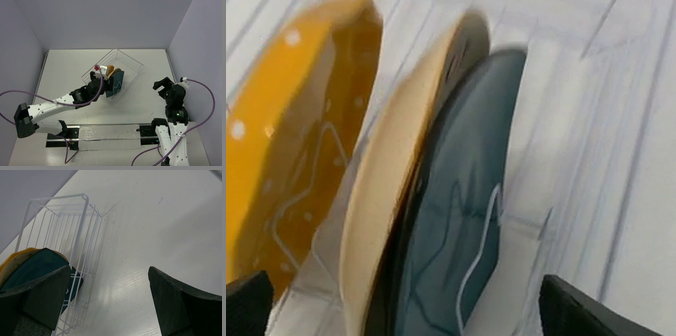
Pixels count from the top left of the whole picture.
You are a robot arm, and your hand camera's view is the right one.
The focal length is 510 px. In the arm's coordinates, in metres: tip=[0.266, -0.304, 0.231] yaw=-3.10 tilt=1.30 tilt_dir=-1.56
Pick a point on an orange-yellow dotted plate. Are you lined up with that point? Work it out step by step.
Orange-yellow dotted plate: pixel (276, 155)
Spot straight below the gripper: (395, 329)
Gap right in the picture ≈ -0.054 m
Gap up in the picture ≈ 0.069 m
Picture right, in the arm's axes = (cos(yaw), sin(yaw)) = (cos(-3.10), sin(-3.10)) = (-0.999, -0.042)
Picture up, in the arm's axes = (-sin(yaw), cos(yaw)) = (0.042, -0.999)
Move = gap right × picture right + gap up × picture up = -0.054 × (-0.999, -0.042) + 0.069 × (0.042, -0.999) = (0.057, -0.067) m
Target = tip + move = (0.266, -0.304) + (0.057, -0.067) = (0.323, -0.371) m
Distance to move = √(0.057² + (-0.067)²) = 0.088 m
Lined up (within 0.02 m)? 0.088 ≥ 0.02, so no
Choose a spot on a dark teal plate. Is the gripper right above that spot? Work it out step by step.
Dark teal plate: pixel (457, 238)
Spot straight below the gripper: (395, 329)
Gap right in the picture ≈ 0.031 m
Gap up in the picture ≈ 0.053 m
Picture right, in the arm's axes = (cos(yaw), sin(yaw)) = (cos(-3.10), sin(-3.10)) = (-0.999, -0.042)
Picture up, in the arm's axes = (-sin(yaw), cos(yaw)) = (0.042, -0.999)
Move = gap right × picture right + gap up × picture up = 0.031 × (-0.999, -0.042) + 0.053 × (0.042, -0.999) = (-0.029, -0.054) m
Target = tip + move = (0.266, -0.304) + (-0.029, -0.054) = (0.237, -0.358) m
Distance to move = √((-0.029)² + (-0.054)²) = 0.061 m
Lined up (within 0.02 m)? 0.061 ≥ 0.02, so no
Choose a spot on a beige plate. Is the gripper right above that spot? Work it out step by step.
Beige plate: pixel (399, 174)
Spot straight below the gripper: (395, 329)
Gap right in the picture ≈ -0.001 m
Gap up in the picture ≈ 0.048 m
Picture right, in the arm's axes = (cos(yaw), sin(yaw)) = (cos(-3.10), sin(-3.10)) = (-0.999, -0.042)
Picture up, in the arm's axes = (-sin(yaw), cos(yaw)) = (0.042, -0.999)
Move = gap right × picture right + gap up × picture up = -0.001 × (-0.999, -0.042) + 0.048 × (0.042, -0.999) = (0.003, -0.048) m
Target = tip + move = (0.266, -0.304) + (0.003, -0.048) = (0.269, -0.352) m
Distance to move = √(0.003² + (-0.048)²) = 0.048 m
Lined up (within 0.02 m)? 0.048 ≥ 0.02, so no
